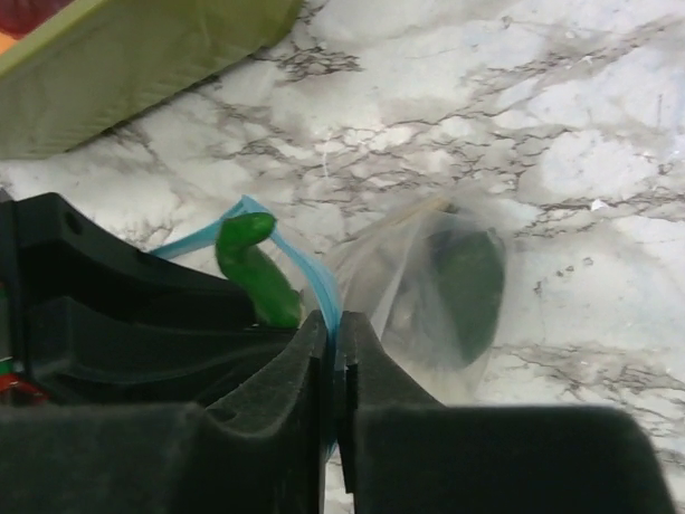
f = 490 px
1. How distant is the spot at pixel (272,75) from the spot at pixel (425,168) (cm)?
14.3 cm
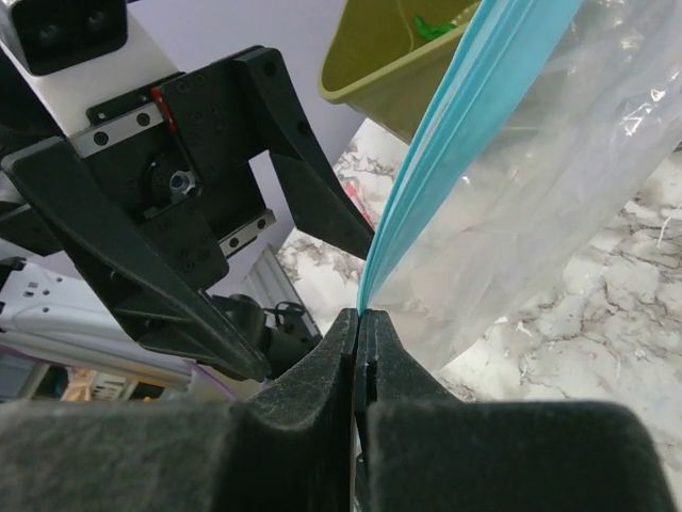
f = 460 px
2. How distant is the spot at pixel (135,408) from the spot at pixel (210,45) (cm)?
74.1 cm
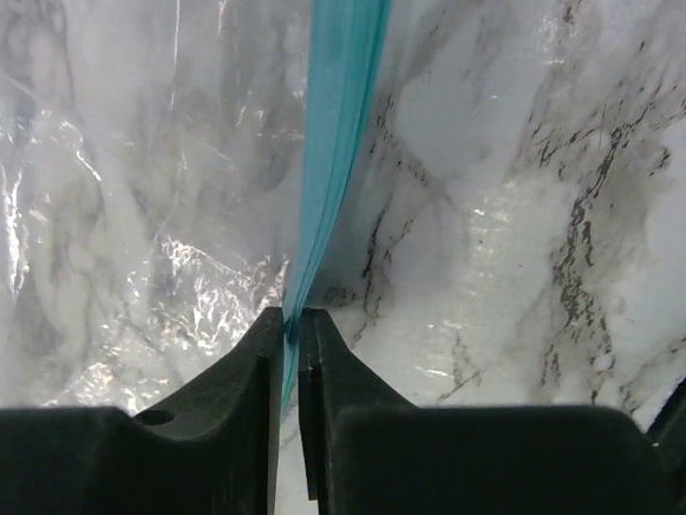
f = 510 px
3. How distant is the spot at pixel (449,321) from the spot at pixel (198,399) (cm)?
9.1 cm
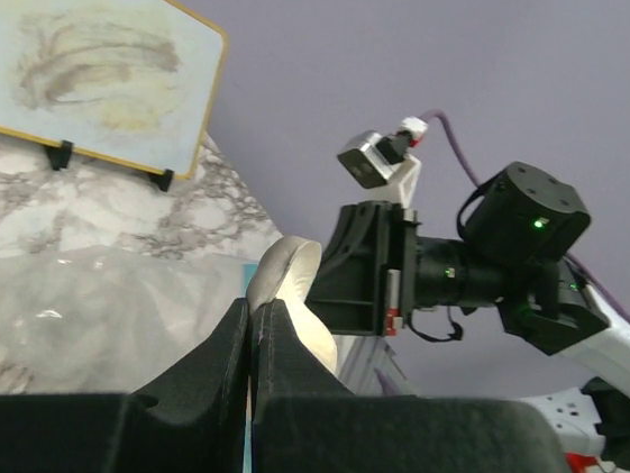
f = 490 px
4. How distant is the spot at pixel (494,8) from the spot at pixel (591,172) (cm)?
27.4 cm
